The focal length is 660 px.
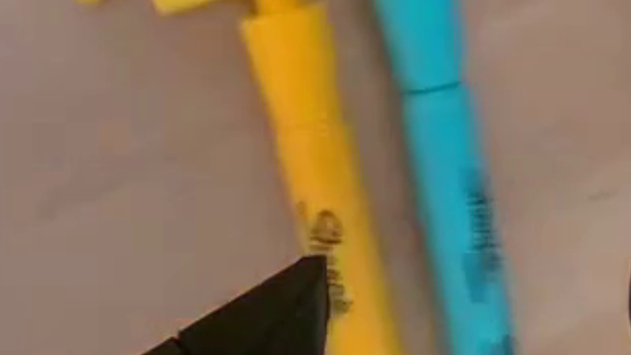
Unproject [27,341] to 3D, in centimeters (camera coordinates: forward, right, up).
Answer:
(15.5, -6.3, -3.6)

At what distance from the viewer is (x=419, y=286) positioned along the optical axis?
0.172 meters

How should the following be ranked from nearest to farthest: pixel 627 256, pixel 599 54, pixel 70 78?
pixel 70 78, pixel 599 54, pixel 627 256

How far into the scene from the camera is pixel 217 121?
149 mm

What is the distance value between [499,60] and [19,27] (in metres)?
0.105

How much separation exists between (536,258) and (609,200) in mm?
27

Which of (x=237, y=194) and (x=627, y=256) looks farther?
(x=627, y=256)

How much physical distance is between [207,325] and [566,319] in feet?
0.455

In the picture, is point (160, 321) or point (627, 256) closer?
point (160, 321)

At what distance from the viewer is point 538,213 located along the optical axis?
17.4 cm

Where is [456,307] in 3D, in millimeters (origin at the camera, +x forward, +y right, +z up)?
(163, 35, -32)

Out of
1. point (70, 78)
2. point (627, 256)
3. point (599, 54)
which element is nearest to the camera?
point (70, 78)

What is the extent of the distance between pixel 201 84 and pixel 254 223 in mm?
34

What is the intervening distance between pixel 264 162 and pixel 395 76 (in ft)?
0.119

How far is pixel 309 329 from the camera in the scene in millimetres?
106

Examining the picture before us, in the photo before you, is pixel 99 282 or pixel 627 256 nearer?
pixel 99 282

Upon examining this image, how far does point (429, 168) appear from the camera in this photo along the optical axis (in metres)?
0.151

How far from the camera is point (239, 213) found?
0.513 feet

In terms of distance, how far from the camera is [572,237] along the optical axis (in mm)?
178

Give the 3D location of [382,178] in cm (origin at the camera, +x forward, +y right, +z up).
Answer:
(16.1, 1.7, 0.0)

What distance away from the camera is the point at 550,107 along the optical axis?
0.543 feet

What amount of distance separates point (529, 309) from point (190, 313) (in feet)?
0.303

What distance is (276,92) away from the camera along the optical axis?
0.138m
